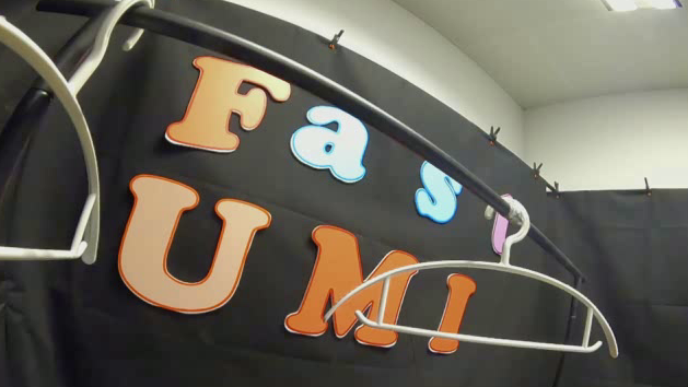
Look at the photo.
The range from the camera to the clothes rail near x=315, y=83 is 9.5 inches.
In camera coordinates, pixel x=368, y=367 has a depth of 31.1 inches.
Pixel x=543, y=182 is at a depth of 53.5 inches.
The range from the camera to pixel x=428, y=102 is 45.3 inches.
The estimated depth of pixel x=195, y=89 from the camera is 32.1 inches.
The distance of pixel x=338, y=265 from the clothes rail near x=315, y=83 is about 27.0 inches.
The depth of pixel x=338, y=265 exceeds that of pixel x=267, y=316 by 4.8 inches.
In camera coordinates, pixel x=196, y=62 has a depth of 32.6 inches.
